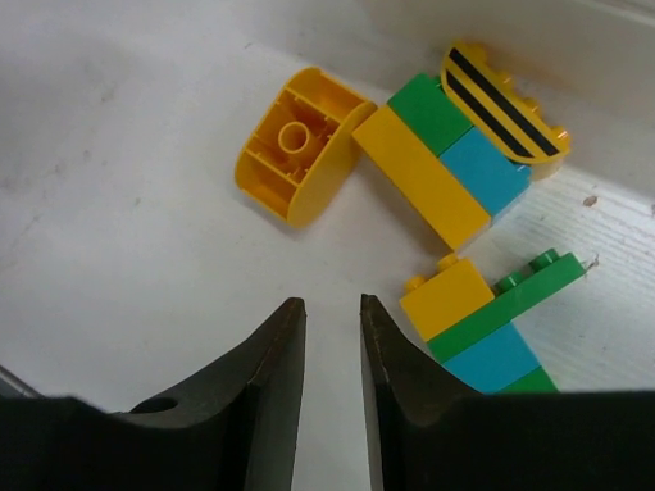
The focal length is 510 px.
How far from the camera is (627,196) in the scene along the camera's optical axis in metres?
0.204

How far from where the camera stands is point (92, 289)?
0.275 meters

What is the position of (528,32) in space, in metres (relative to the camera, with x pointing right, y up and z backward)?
(0.072, 0.076, -0.176)

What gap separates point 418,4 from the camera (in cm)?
19.6

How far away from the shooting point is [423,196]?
0.198m

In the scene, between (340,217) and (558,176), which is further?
(340,217)

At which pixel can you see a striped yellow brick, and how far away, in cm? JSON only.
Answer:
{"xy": [501, 104], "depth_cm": 19.2}

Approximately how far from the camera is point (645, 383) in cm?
19.7

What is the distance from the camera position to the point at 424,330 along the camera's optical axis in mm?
194

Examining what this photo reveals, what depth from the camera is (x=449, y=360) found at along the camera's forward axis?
0.624ft

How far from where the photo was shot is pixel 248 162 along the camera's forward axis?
0.213 metres

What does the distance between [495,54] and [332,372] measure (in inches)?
6.14

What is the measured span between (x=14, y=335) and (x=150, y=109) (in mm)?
147

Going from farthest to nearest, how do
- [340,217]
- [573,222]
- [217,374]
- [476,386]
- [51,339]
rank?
[51,339] > [340,217] > [573,222] > [476,386] > [217,374]

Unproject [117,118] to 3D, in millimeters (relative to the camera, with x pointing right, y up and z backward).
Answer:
(-115, 69, -280)

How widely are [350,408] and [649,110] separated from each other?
0.177 meters

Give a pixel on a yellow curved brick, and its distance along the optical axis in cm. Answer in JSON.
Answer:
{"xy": [298, 142], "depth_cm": 21.3}

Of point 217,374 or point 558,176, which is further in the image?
point 558,176

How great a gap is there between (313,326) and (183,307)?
0.069m

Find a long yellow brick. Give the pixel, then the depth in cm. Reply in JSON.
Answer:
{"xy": [423, 176], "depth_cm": 19.8}
